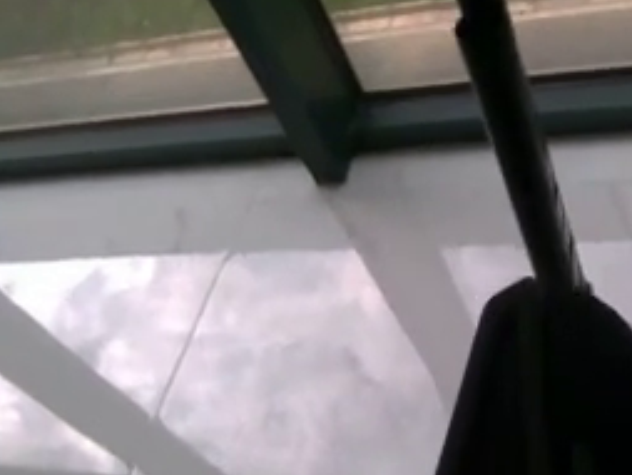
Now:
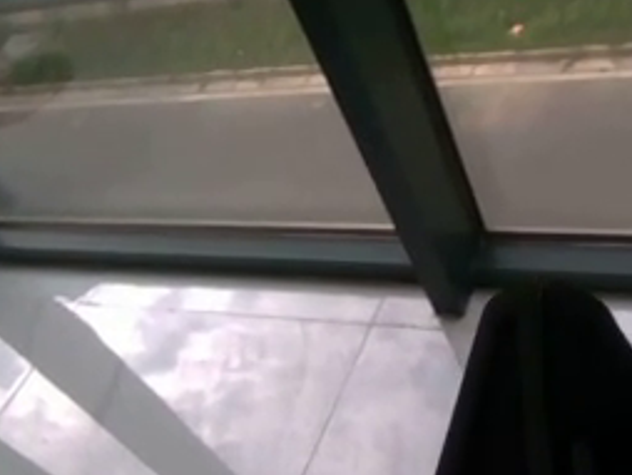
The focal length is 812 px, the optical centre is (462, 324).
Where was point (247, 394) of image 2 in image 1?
[116, 293]
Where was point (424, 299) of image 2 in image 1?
[302, 170]
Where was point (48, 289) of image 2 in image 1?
out of view
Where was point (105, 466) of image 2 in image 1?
out of view
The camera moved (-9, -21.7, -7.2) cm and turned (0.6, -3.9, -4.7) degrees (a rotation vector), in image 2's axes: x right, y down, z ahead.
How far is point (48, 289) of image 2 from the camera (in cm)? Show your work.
In image 1: out of view, so can't triangulate
Depth: about 182.8 cm
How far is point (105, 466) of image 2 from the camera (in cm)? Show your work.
In image 1: out of view, so can't triangulate
Depth: about 147.5 cm
